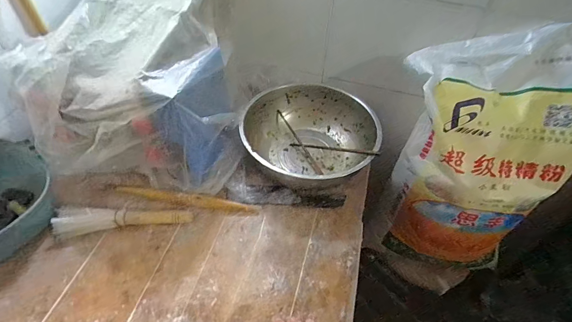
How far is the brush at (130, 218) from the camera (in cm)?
62.8
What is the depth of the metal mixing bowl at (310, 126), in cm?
75.4
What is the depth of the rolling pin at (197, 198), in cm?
67.5
